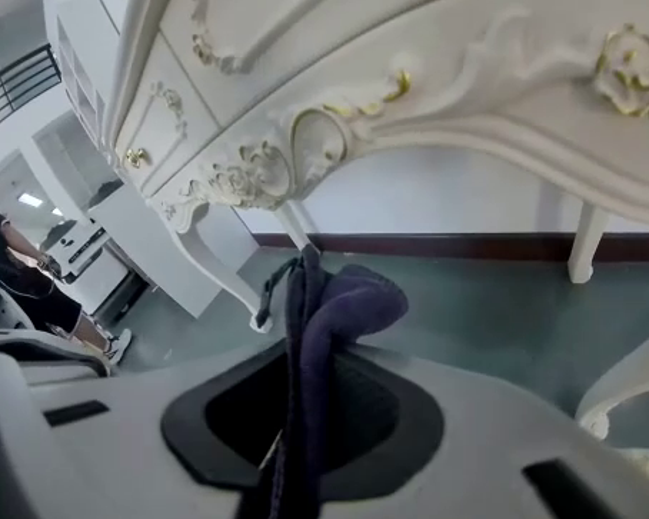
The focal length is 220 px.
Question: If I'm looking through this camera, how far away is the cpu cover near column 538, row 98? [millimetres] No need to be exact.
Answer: not visible

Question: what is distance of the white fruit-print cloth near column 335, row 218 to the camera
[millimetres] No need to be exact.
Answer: not in this picture

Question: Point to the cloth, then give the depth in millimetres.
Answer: column 330, row 319, 95 mm

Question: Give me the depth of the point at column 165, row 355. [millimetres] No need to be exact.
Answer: 977

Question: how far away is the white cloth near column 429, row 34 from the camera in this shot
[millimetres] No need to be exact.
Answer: not in view

